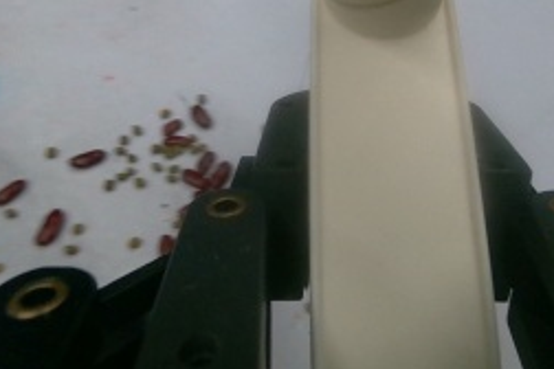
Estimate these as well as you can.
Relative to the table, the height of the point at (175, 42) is 0 mm.
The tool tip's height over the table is 117 mm.
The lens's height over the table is 209 mm.
